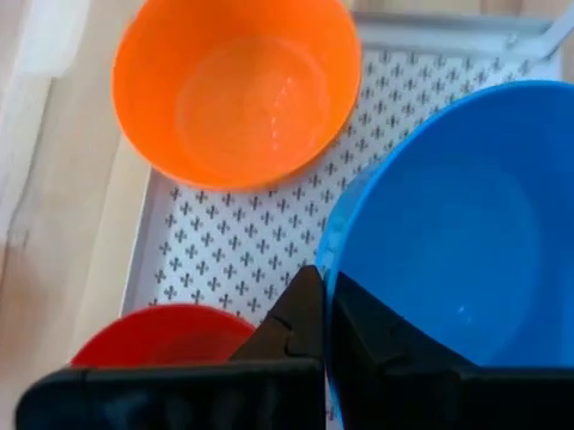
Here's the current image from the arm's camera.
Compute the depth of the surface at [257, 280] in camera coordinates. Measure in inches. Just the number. 8.3
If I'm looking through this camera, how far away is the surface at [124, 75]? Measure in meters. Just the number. 0.190
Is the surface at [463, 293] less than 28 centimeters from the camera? Yes
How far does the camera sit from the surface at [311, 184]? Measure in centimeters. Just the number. 21.9
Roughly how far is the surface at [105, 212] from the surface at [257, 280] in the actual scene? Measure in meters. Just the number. 0.101
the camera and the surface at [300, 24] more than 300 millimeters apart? No
